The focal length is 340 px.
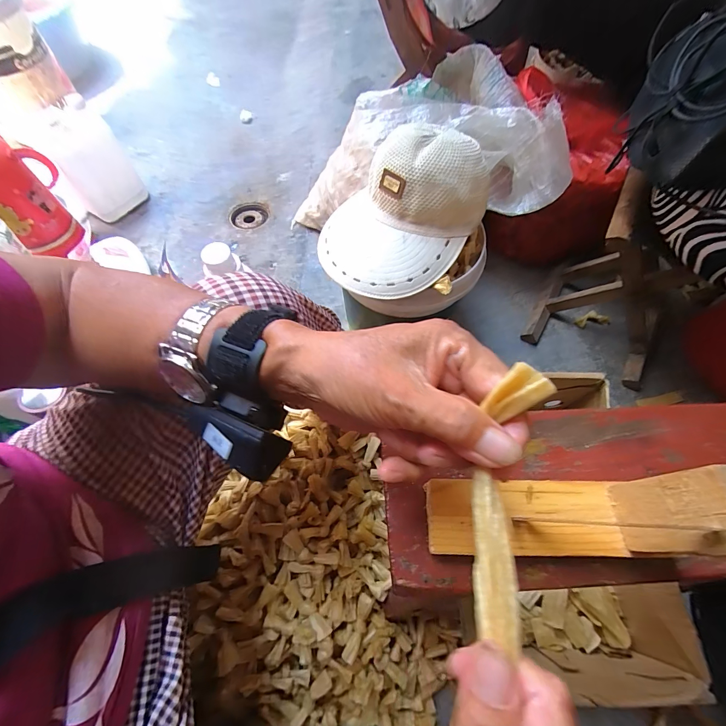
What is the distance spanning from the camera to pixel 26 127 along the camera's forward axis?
1068 millimetres

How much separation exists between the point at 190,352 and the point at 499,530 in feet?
0.616

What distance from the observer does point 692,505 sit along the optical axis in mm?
172

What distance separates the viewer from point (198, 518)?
0.327 m

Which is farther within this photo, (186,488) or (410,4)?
(410,4)

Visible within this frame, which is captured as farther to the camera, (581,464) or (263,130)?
(263,130)

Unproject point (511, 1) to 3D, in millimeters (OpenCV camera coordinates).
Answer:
(287, -696, 665)

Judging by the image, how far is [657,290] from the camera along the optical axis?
0.647m

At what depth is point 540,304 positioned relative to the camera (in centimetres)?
80.3

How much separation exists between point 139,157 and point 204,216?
33.7 cm

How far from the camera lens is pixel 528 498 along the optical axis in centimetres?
22.8

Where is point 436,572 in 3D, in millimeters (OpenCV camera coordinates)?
(48, 137, 224)

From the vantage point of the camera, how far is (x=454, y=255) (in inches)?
20.38

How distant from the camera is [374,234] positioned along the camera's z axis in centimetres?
52.8

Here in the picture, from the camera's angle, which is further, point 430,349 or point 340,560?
point 340,560

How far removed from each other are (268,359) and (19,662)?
21.6 cm

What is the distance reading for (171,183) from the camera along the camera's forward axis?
3.613 feet

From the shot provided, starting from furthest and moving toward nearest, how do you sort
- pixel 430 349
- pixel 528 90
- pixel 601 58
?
pixel 601 58 → pixel 528 90 → pixel 430 349

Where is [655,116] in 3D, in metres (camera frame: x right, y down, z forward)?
(0.376, -0.317, 0.443)

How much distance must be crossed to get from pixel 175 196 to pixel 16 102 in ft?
1.607

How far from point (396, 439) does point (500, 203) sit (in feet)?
2.390

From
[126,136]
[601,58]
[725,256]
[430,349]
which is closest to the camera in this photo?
[430,349]

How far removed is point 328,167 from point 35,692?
2.942 ft
